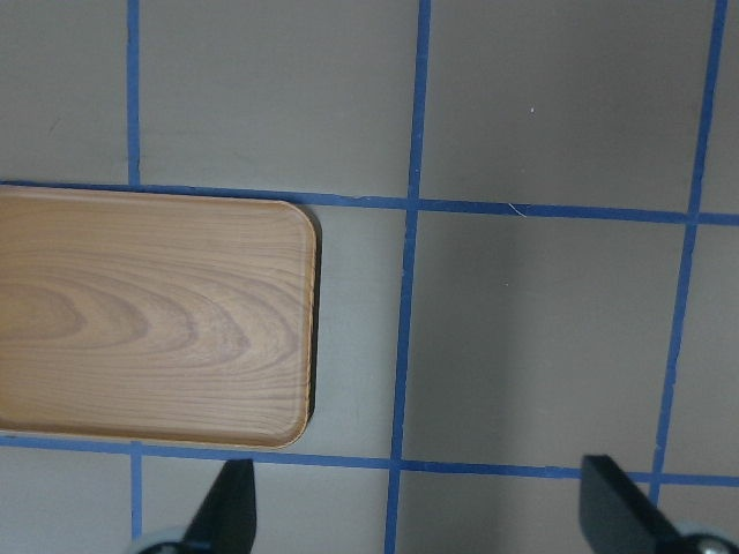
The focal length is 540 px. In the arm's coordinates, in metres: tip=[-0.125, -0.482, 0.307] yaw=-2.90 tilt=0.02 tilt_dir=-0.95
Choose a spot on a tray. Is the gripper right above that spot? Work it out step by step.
Tray: pixel (157, 311)
Where the gripper would land: (392, 309)
Error right in the picture ≈ -0.212 m
Error up in the picture ≈ 0.003 m
Picture right, in the arm's axes = (cos(yaw), sin(yaw)) = (cos(-2.90), sin(-2.90)) = (-0.971, -0.239)
Picture up, in the arm's axes = (-sin(yaw), cos(yaw)) = (0.239, -0.971)
Move = error right * picture right + error up * picture up = -0.212 * (-0.971, -0.239) + 0.003 * (0.239, -0.971) = (0.207, 0.048) m
New position = tip + move = (-0.125, -0.482) + (0.207, 0.048) = (0.082, -0.434) m
Length of the move = sqrt(0.207^2 + 0.048^2) = 0.212 m
Lined up (within 0.02 m)? 0.212 >= 0.02, so no
